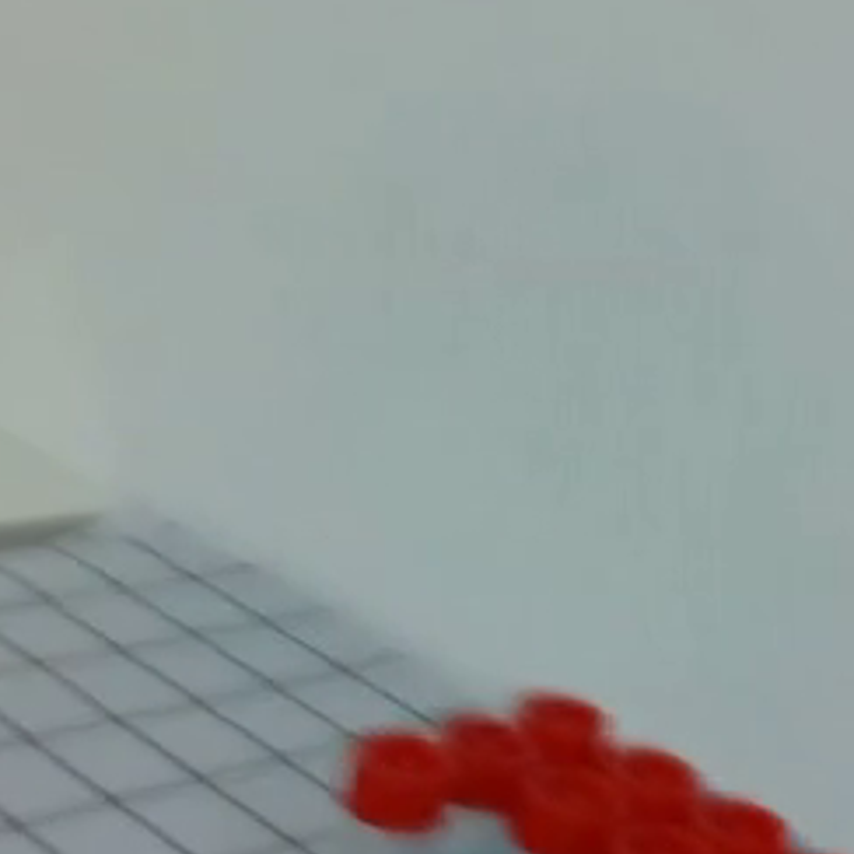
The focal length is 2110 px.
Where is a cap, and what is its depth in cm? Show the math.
Pixel: (397, 768)
Edges: (348, 782), (449, 782)
Apparent size = 449 - 348 = 101 px
Actual size ~ 2.4 cm
Depth = focal length * actual size / apparent size = 2110 * 2.4 / 101 = 50.1 cm
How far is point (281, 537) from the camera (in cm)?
82.4
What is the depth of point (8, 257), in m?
0.93
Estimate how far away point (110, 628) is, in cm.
73.8
